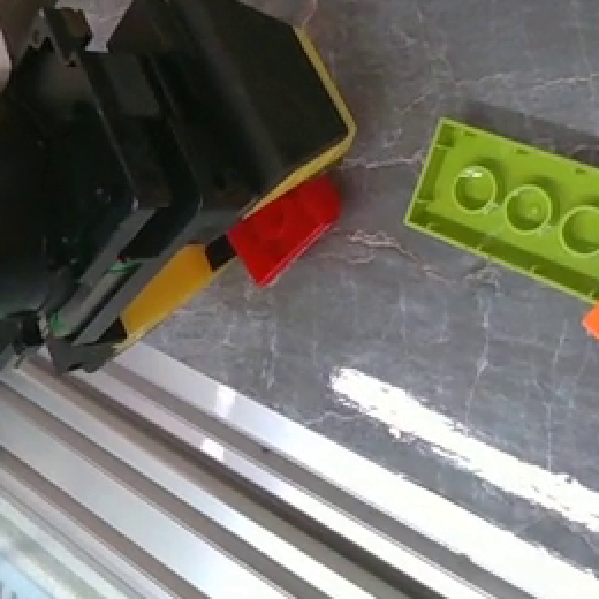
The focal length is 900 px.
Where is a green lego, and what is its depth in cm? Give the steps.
Location: (549, 217)
Edge pixels: (521, 270), (558, 157)
Span in pixels = √((558 - 521)² + (270 - 157)²) = 119 px
Real span ≈ 3.1 cm
Depth = focal length · real span / span in pixels = 900 · 3.1 / 119 = 23.4 cm
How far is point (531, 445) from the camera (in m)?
0.251
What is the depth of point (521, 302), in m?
0.250
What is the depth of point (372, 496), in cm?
28.8
